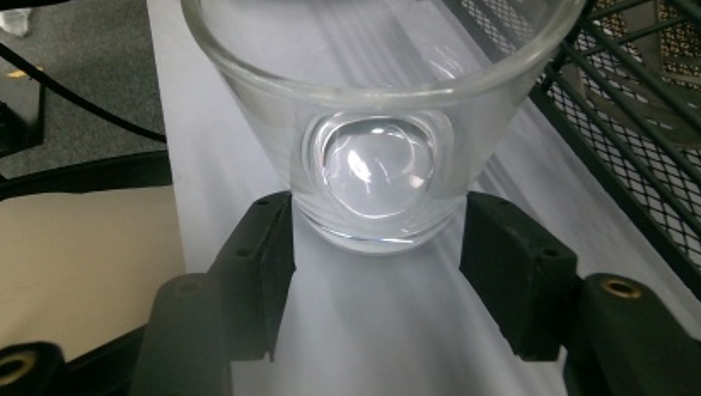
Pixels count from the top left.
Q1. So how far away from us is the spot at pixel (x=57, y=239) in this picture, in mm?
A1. About 214 millimeters

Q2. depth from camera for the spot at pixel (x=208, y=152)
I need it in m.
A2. About 0.156 meters

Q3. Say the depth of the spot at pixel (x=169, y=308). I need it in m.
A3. About 0.061 meters

